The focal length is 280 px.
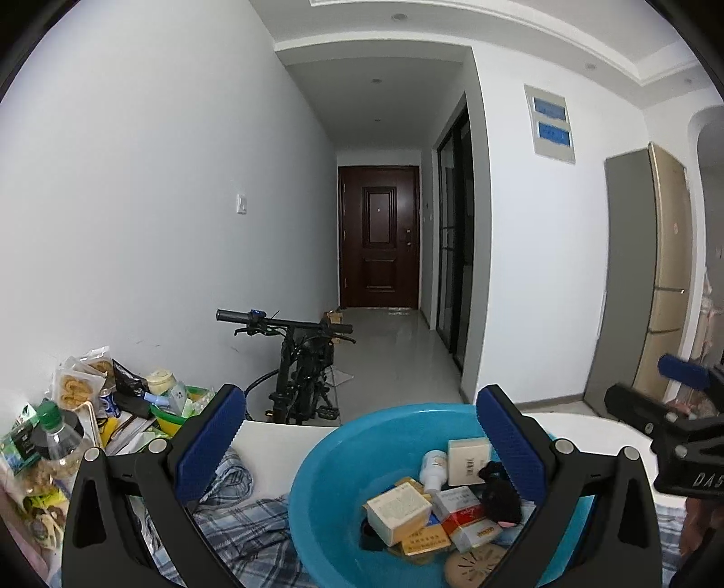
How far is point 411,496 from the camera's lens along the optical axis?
0.768 ft

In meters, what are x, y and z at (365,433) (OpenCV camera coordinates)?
(0.005, 0.177, 0.355)

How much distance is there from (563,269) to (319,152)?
2597 mm

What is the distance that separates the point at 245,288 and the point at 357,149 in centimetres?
336.5

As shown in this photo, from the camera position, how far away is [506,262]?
140.0 centimetres

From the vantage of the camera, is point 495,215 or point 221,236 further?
point 495,215

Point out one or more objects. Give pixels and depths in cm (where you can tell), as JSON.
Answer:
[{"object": "plaid cloth", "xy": [244, 529], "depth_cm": 21.9}, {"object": "water bottle", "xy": [56, 439]}, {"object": "white bottle", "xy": [432, 471], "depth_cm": 33.0}, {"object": "bicycle", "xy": [298, 362]}, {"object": "blue plastic basin", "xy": [316, 457], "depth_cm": 29.5}]

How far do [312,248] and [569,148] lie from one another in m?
2.341

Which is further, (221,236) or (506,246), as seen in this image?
(506,246)

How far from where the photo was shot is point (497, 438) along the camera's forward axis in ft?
0.289

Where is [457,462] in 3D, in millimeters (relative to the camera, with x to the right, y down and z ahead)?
(131, 215, 320)

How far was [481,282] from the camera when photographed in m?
1.562

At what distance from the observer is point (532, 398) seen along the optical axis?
1596 millimetres

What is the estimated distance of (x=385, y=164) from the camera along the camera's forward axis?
3.785m

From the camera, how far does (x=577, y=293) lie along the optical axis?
1.388 metres

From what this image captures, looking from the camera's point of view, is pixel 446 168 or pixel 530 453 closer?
pixel 530 453

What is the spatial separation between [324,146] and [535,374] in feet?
10.455

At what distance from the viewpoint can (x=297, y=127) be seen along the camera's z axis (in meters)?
1.903
